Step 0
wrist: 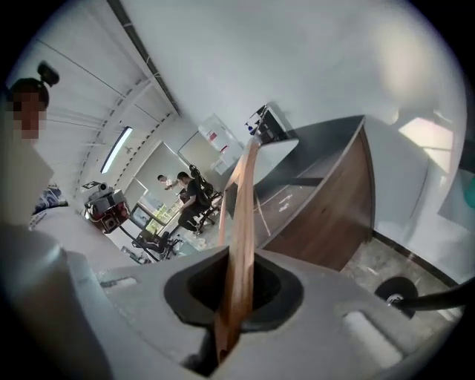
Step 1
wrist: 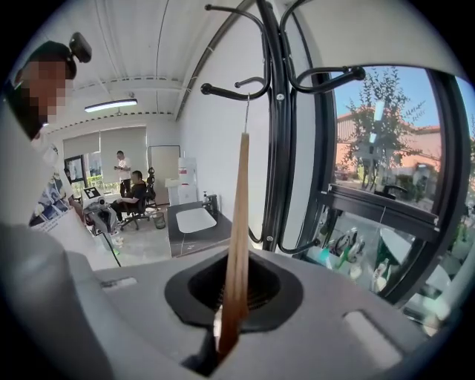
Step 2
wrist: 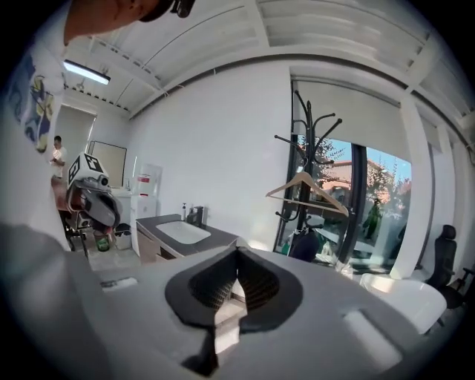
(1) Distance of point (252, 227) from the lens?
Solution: 0.87 m
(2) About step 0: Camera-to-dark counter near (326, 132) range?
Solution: 0.27 m
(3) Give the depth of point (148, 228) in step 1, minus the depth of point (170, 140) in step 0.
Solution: -1.33 m
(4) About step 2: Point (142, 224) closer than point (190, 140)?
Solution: Yes
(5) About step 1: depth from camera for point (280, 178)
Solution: 0.17 m
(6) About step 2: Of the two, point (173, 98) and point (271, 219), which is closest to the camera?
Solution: Point (271, 219)
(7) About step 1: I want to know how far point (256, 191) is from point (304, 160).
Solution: 0.30 m
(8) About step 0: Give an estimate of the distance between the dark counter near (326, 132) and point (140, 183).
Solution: 4.92 m
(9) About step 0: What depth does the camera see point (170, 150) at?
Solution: 3.26 m
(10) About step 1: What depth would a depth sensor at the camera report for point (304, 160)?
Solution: 0.50 m
